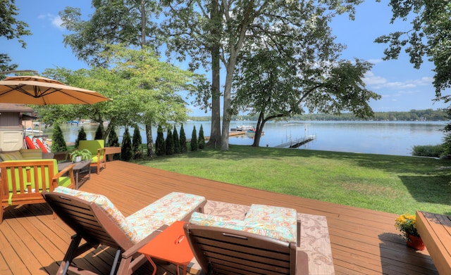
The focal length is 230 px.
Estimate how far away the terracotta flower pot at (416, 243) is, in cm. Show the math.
Edge pixels: (406, 240), (424, 246)
True span: about 22.5 cm
Span in pixels = sqrt((424 - 406)^2 + (246 - 240)^2) = 19 px
Distance = focal length * true span / span in pixels = 230 * 22.5 / 19 = 272.4 cm
